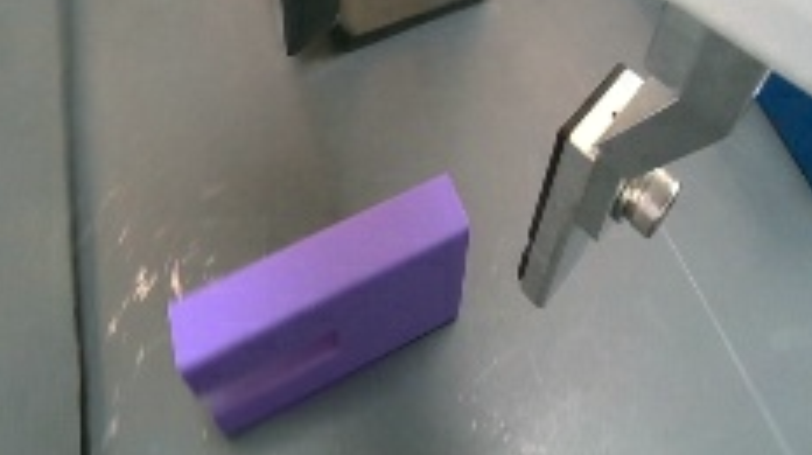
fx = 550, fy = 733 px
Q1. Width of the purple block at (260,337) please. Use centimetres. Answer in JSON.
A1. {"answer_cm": 5.0}

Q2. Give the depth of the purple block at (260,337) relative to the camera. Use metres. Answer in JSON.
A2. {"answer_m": 0.173}

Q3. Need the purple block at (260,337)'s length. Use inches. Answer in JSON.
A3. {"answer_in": 3.8}

